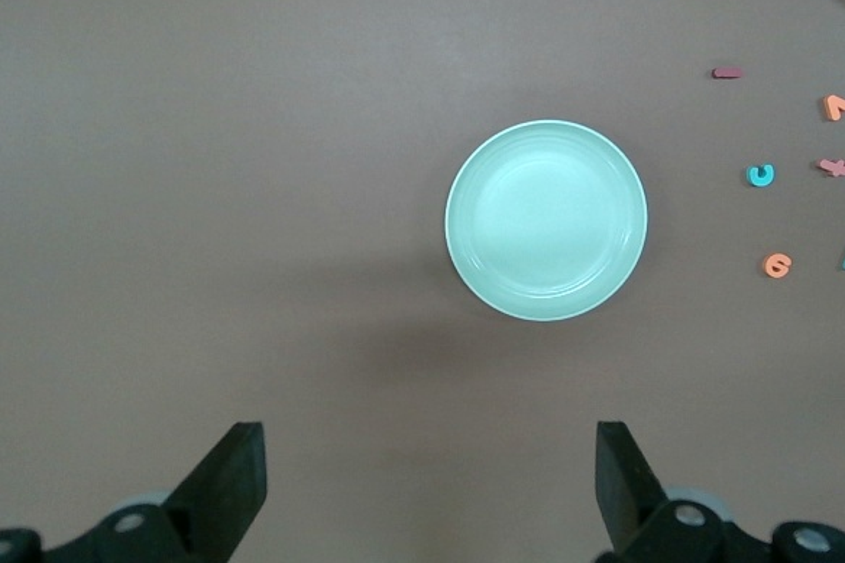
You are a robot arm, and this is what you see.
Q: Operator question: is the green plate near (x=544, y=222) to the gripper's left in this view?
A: nope
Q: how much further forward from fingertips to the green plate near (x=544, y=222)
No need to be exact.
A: roughly 0.41 meters
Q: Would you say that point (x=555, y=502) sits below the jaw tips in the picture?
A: yep
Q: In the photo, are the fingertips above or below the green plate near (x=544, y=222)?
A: below
